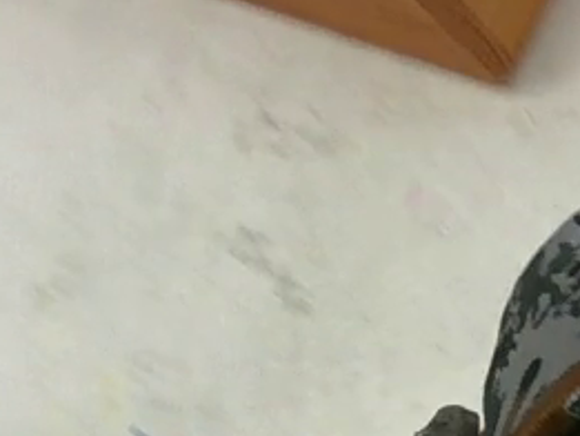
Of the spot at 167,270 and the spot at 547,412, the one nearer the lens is the spot at 547,412.
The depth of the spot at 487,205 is 20 cm.
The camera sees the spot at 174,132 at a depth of 26 cm.
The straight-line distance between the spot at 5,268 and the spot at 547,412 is 21 cm.
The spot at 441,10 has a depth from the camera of 18 cm.
